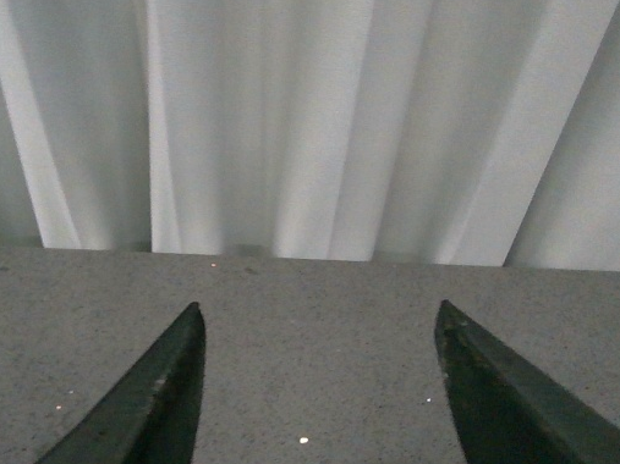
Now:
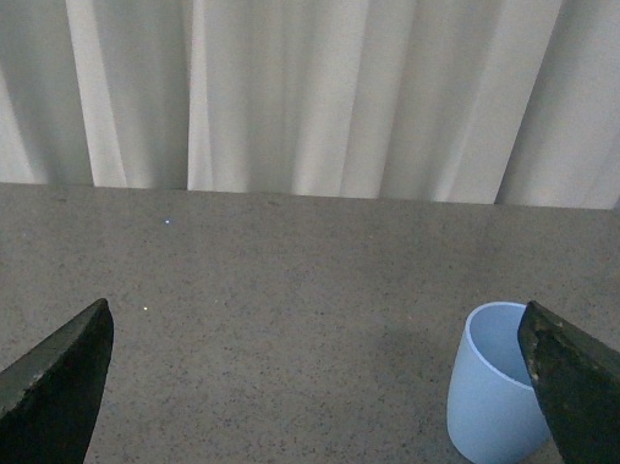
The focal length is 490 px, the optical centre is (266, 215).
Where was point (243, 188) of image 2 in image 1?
[216, 251]
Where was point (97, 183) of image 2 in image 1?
[46, 245]
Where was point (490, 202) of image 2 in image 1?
[499, 264]
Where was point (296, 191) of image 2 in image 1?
[278, 254]
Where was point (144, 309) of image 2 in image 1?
hidden
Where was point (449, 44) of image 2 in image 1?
[459, 92]
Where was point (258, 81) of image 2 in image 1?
[232, 132]
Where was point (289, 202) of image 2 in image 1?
[268, 268]
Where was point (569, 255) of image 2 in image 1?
[594, 341]
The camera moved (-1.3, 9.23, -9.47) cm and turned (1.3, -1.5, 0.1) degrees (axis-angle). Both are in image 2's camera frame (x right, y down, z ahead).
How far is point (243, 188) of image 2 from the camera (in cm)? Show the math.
In image 1: (216, 251)
Lens distortion: small
Without the rotation = (216, 251) rotated by (-1.3, 1.5, -0.1) degrees = (229, 262)
Shift in y = 262 - 188 = 74 px
Pixels from centre = 262 - 215 = 47 px
Depth = (focal length × move down - pixels from centre × move ahead) / shift = (490 × 9.23 - 47 × (-9.47)) / 74 = (4522.7 - (-445.09)) / 74 = 4967.79 / 74 = 67.1 cm
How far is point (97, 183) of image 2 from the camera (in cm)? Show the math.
In image 1: (46, 245)
Lens distortion: small
Without the rotation = (46, 245) rotated by (-1.3, 1.5, -0.1) degrees = (61, 256)
Shift in y = 256 - 183 = 73 px
Pixels from centre = 256 - 215 = 41 px
Depth = (focal length × move down - pixels from centre × move ahead) / shift = (490 × 9.23 - 41 × (-9.47)) / 73 = (4522.7 - (-388.27)) / 73 = 4910.97 / 73 = 67.3 cm
